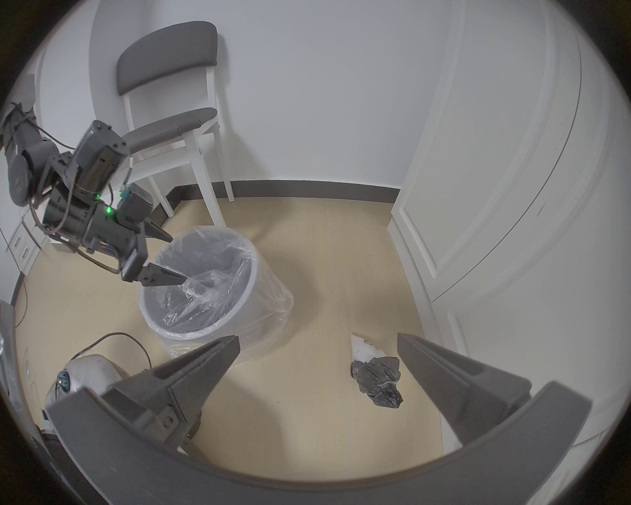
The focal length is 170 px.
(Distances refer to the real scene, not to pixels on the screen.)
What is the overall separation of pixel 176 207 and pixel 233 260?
76.7 centimetres

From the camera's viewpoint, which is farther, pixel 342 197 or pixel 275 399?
pixel 342 197

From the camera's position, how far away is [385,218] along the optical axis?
2.561 feet

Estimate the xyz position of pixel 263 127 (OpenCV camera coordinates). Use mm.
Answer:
(-206, -505, 563)

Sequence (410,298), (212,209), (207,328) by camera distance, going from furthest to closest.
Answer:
(410,298) → (212,209) → (207,328)

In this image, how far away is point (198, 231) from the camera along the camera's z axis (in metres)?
0.311

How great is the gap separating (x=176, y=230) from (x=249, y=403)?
0.735 m

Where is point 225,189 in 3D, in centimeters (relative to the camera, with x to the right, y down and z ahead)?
(-45.1, -32.2, 75.7)

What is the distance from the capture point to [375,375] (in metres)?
0.260

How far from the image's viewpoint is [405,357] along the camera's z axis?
0.262 ft

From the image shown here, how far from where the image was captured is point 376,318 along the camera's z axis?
0.471 m

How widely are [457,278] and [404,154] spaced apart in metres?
0.619

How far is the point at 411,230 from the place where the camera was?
1.710ft

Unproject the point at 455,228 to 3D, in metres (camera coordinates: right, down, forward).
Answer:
(0.333, -0.061, 0.332)

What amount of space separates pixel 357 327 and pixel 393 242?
1.305 ft

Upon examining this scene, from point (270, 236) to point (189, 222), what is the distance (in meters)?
0.410

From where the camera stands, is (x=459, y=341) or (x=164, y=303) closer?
(x=164, y=303)

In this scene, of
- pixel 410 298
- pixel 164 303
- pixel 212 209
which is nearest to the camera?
pixel 164 303

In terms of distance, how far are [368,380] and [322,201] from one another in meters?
0.754

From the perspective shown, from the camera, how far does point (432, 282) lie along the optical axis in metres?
0.410

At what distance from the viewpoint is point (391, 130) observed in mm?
575

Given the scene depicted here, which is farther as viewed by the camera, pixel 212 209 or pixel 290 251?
pixel 290 251

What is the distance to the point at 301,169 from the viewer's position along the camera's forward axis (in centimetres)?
72.1
